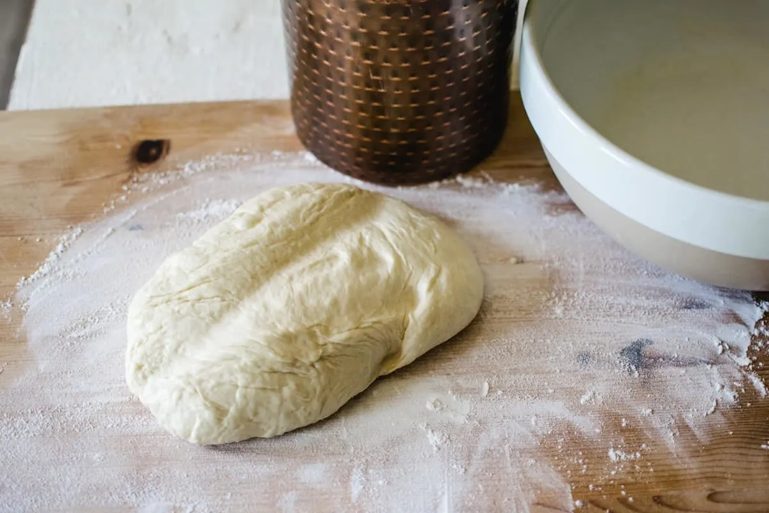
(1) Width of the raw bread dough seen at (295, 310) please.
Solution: 0.143 meters
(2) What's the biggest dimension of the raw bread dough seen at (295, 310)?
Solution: 0.230 meters
